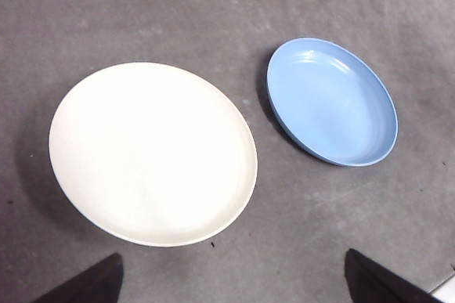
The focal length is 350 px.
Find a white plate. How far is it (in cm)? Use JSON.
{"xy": [152, 152], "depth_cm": 37.2}
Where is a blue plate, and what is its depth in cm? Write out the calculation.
Pixel: (332, 101)
Edges: (276, 49), (384, 157)
Size in pixels = √((384 − 276)² + (157 − 49)²) = 153 px
True size ≈ 20.4 cm
Depth = focal length × true size / size in pixels = 350 × 20.4 / 153 = 46.7 cm
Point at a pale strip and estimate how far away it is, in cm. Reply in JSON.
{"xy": [449, 289], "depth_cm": 44.1}
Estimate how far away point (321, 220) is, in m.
0.417
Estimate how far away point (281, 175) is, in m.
0.423
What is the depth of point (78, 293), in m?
0.094
